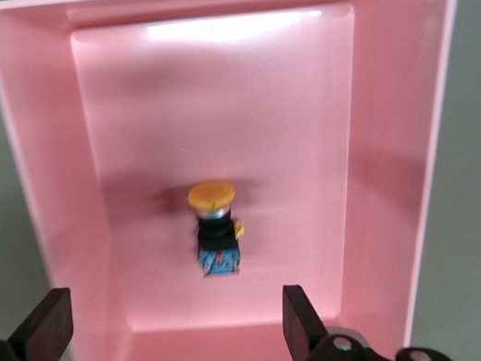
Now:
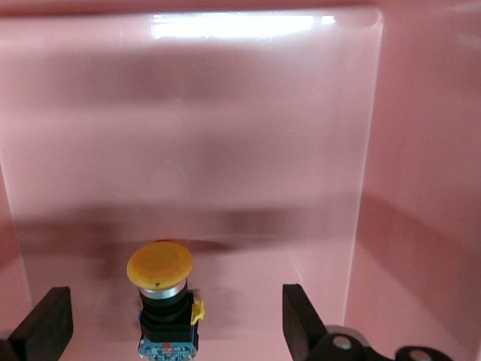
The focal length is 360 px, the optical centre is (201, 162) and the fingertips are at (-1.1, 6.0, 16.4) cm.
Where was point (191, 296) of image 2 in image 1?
[232, 221]
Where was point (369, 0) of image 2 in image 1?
out of view
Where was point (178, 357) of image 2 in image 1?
[227, 264]
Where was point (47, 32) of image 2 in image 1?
[121, 36]
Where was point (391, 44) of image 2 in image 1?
[360, 27]
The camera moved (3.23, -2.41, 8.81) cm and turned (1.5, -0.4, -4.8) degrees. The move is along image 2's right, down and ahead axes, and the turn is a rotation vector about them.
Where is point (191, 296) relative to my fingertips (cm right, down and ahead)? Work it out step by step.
Same point in image 1: (232, 221)
Lens distortion: small
Without the rotation = (232, 221) rotated by (-1.5, 0.4, 4.8) degrees = (229, 233)
Parallax in y = 233 - 296 = -63 px
Pixels from centre = 233 - 162 = 71 px
Depth = (focal length · move down - pixels from centre · move ahead) / parallax = (360 · (-2.41) - 71 · 8.81) / (-63) = (-867.6 - 625.51) / (-63) = -1493.11 / (-63) = 23.7 cm
Right of the camera = (x - centre x) · depth / focal length = (191 - 201) · 23.7 / 360 = -0.7 cm
Down from the camera = (y - centre y) · depth / focal length = (296 - 162) · 23.7 / 360 = 8.8 cm
Offset = (right, down, depth) - fingertips = (-0.7, 8.8, 23.7) - (-1.1, 6.0, 16.4) = (0.4, 2.8, 7.3) cm
Between the fingers? no
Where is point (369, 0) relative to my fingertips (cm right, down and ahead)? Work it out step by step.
Same point in image 1: out of view, so can't triangulate
Depth ≈ 17.3 cm
Right of the camera ≈ 8.2 cm
Down from the camera ≈ -7.9 cm
Offset = (right, down, depth) - fingertips = (8.2, -7.9, 17.3) - (-1.1, 6.0, 16.4) = (9.3, -13.9, 0.9) cm
Between the fingers? no
